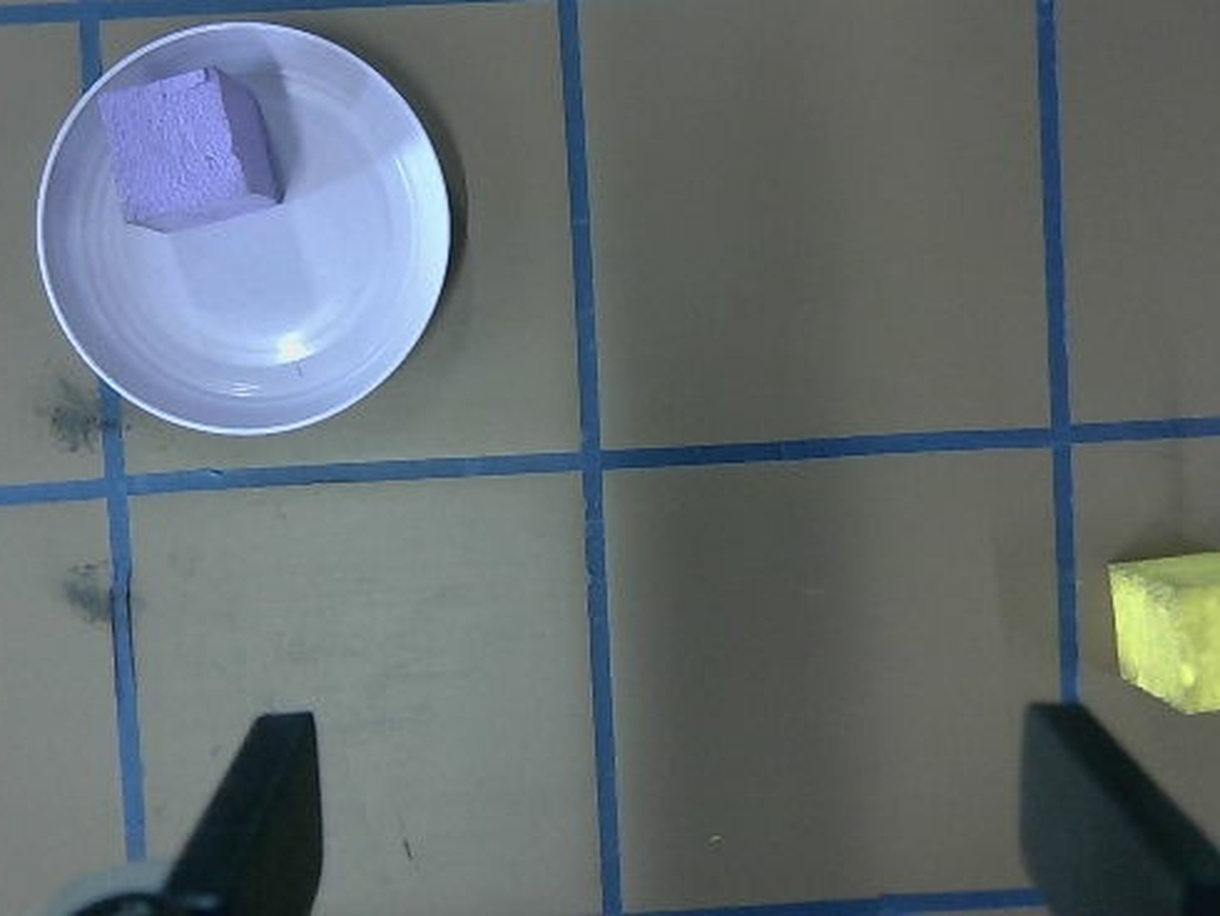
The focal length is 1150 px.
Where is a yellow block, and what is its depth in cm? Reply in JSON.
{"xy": [1208, 623], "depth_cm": 52.7}
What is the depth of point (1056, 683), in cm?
58.6
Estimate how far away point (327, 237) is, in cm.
57.5
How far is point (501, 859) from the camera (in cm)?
58.4
